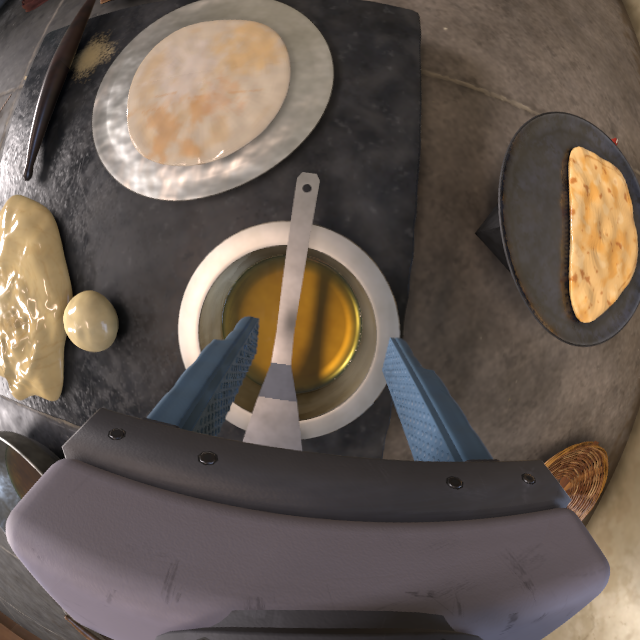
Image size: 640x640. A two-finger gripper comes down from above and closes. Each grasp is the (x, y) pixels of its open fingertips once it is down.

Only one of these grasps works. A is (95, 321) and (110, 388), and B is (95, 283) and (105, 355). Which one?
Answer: B

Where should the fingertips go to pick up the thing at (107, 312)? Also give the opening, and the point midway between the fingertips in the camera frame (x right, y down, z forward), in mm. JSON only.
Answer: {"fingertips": [[88, 282], [104, 357]], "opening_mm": 90, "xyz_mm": [-261, 0, 322]}

